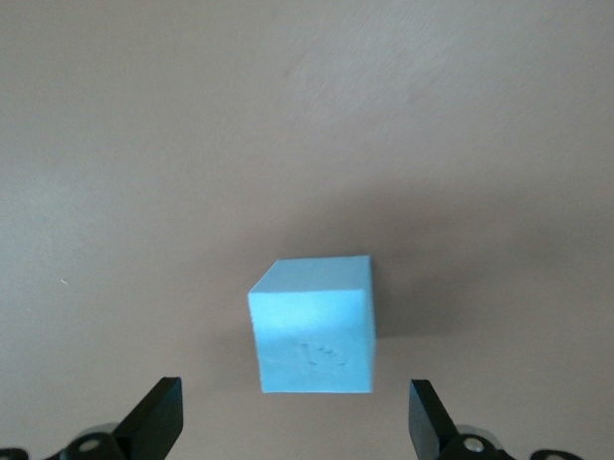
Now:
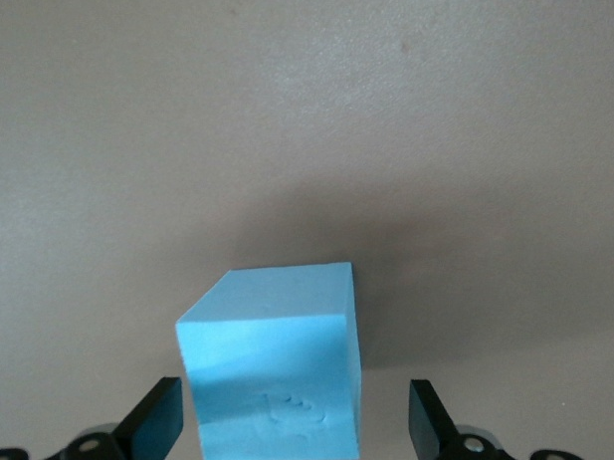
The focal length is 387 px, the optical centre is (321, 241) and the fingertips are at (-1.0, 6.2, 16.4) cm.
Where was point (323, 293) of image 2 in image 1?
[348, 275]
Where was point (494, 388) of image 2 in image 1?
[482, 357]
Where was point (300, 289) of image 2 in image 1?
[331, 273]
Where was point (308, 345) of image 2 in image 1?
[338, 310]
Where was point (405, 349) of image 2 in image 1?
[412, 323]
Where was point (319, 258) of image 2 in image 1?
[345, 252]
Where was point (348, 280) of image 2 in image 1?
[368, 268]
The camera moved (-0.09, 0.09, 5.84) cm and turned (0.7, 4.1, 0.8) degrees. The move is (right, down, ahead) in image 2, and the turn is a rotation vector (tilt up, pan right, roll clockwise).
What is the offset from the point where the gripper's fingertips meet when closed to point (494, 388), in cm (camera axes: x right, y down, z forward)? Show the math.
In image 1: (482, 357)
Lens distortion: small
Without the rotation = (482, 357) rotated by (-0.7, -4.1, -0.8) degrees = (452, 357)
Disparity in x = 452 - 494 = -42 px
Pixels from centre = 452 - 321 = 131 px
Depth = (focal length * move right - pixels from centre * move ahead) / disparity = (387 * (-0.09) - 131 * 5.84) / (-42) = (-34.83 - 765.04) / (-42) = -799.87 / (-42) = 19.0 cm
Right of the camera = (x - centre x) * depth / focal length = (494 - 321) * 19.0 / 387 = 8.5 cm
Down from the camera = (y - centre y) * depth / focal length = (388 - 241) * 19.0 / 387 = 7.2 cm
From the fingertips = (right, down, depth) - fingertips = (8.5, 7.2, 19.0) - (-1.0, 6.2, 16.4) = (9.5, 1.0, 2.6) cm
Would closing now pinch that exact spot? no
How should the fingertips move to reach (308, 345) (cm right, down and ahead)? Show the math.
In image 1: (338, 310)
Lens distortion: small
Without the rotation = (338, 310) rotated by (-0.7, -4.1, -0.8) degrees = (311, 315)
Disparity in y = 315 - 345 = -30 px
Pixels from centre = 315 - 241 = 74 px
Depth = (focal length * move down - pixels from centre * move ahead) / disparity = (387 * 0.09 - 74 * 5.84) / (-30) = (34.83 - 432.16) / (-30) = -397.33 / (-30) = 13.2 cm
Right of the camera = (x - centre x) * depth / focal length = (308 - 321) * 13.2 / 387 = -0.4 cm
Down from the camera = (y - centre y) * depth / focal length = (345 - 241) * 13.2 / 387 = 3.5 cm
From the fingertips = (right, down, depth) - fingertips = (-0.4, 3.5, 13.2) - (-1.0, 6.2, 16.4) = (0.6, -2.7, -3.2) cm
Would closing now pinch that exact spot? no
